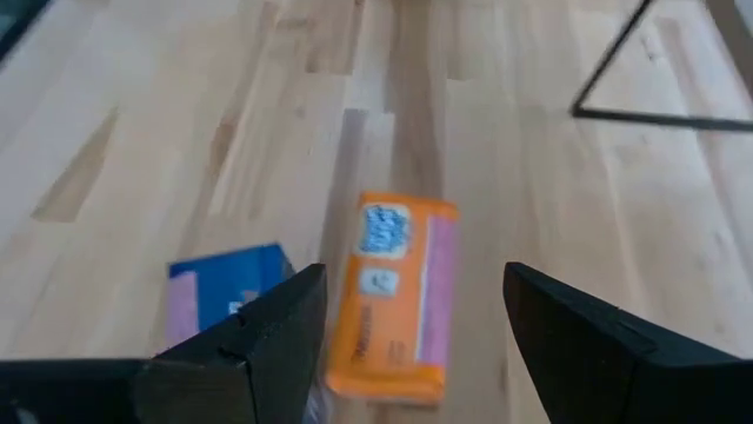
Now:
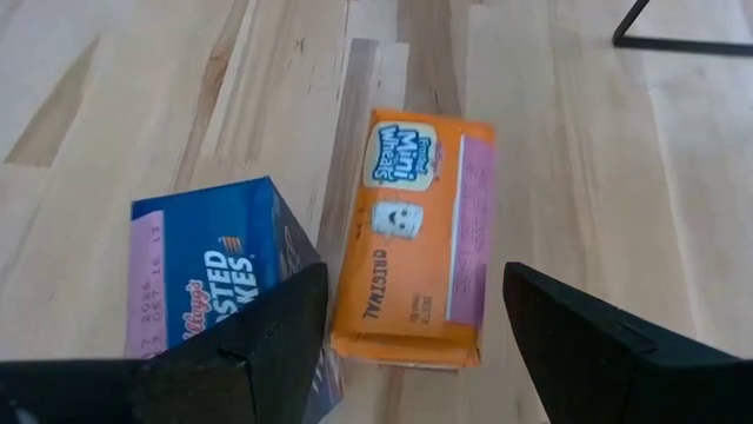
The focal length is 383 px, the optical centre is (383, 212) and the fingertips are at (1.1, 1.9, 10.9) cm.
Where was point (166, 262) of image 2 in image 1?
[198, 312]
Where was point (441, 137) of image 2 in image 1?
[413, 215]
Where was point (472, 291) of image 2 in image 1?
[436, 338]
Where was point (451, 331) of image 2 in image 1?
[419, 370]
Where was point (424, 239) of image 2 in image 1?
[399, 298]
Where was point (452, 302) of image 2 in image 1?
[420, 347]
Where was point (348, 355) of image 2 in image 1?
[339, 389]
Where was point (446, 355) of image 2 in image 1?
[416, 388]
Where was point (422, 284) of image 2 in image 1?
[397, 334]
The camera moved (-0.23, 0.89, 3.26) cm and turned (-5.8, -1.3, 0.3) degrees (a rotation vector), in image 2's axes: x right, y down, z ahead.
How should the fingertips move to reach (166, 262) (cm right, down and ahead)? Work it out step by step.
In image 1: (198, 312)
Lens distortion: small
With the camera's turn undone = (198, 312) rotated by (5.8, 1.3, -0.3) degrees = (213, 272)
Parallax in x = 213 - 166 = 47 px
Pixels from centre = 213 - 383 = -170 px
Depth = (focal length × move right - pixels from centre × move ahead) / parallax = (383 × (-0.23) - (-170) × 3.26) / 47 = (-88.09 - (-554.2)) / 47 = 466.11 / 47 = 9.9 cm
Right of the camera = (x - centre x) × depth / focal length = (166 - 383) × 9.9 / 383 = -5.6 cm
Down from the camera = (y - centre y) × depth / focal length = (262 - 212) × 9.9 / 383 = 1.3 cm
Offset = (right, down, depth) - fingertips = (-5.6, 1.3, 9.9) - (1.1, 1.9, 10.9) = (-6.7, -0.6, -1.0) cm
Would closing now pinch that exact spot? no
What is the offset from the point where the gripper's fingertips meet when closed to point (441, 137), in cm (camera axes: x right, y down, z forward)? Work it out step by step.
In image 1: (413, 215)
Lens distortion: small
With the camera's turn undone = (413, 215) rotated by (5.8, 1.3, -0.3) degrees = (422, 176)
Parallax in y = 176 - 137 = 39 px
Pixels from centre = 176 - 212 = -36 px
Depth = (focal length × move down - pixels from centre × move ahead) / parallax = (383 × 0.89 - (-36) × 3.26) / 39 = (340.87 - (-117.36)) / 39 = 458.23 / 39 = 11.7 cm
Right of the camera = (x - centre x) × depth / focal length = (441 - 383) × 11.7 / 383 = 1.8 cm
Down from the camera = (y - centre y) × depth / focal length = (137 - 212) × 11.7 / 383 = -2.3 cm
Offset = (right, down, depth) - fingertips = (1.8, -2.3, 11.7) - (1.1, 1.9, 10.9) = (0.7, -4.2, 0.8) cm
Would closing now pinch that exact spot? no
